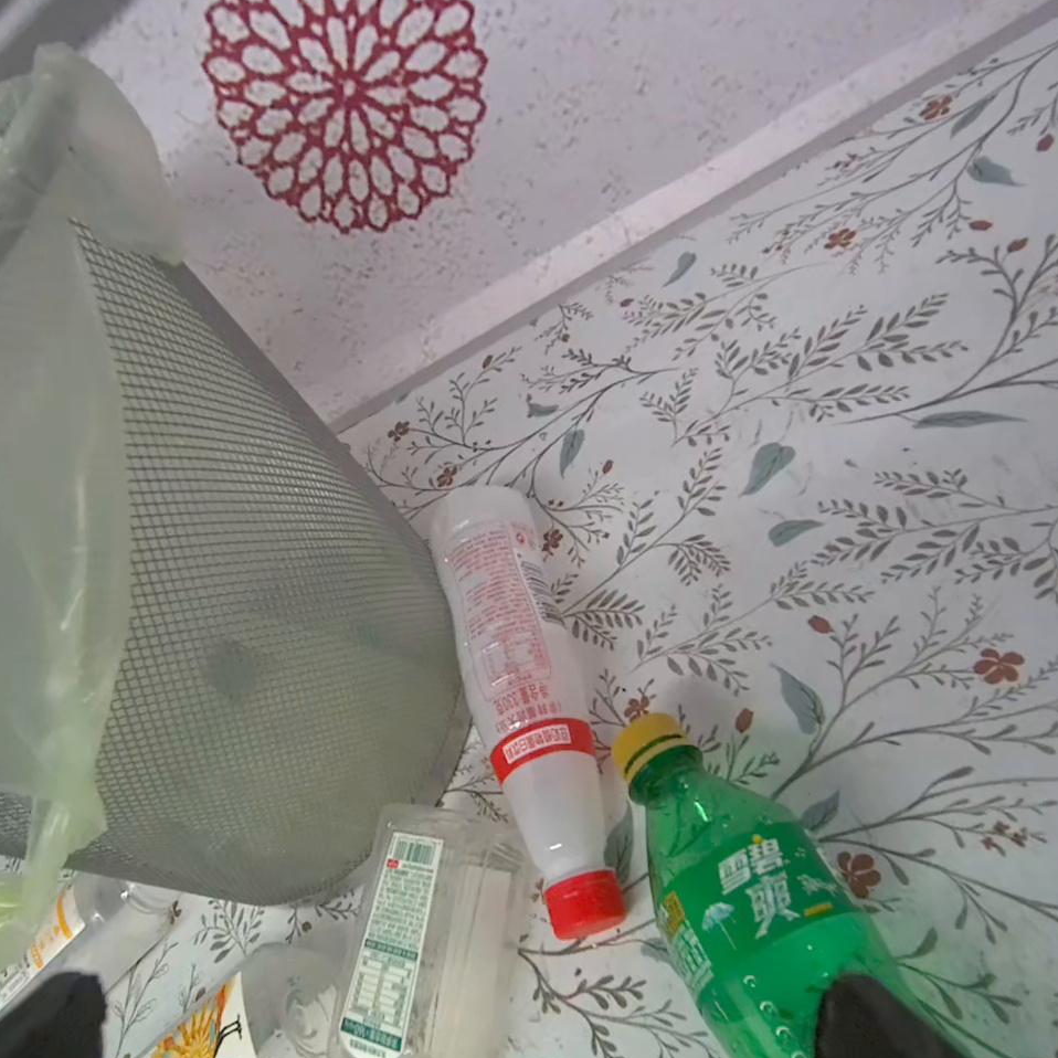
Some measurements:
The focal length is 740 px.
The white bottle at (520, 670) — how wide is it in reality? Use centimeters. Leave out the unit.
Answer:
5.0
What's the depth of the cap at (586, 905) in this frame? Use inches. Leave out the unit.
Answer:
11.3
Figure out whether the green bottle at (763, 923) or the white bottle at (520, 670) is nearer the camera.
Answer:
green bottle
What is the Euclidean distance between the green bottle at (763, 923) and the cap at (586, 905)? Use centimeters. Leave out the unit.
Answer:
7.9
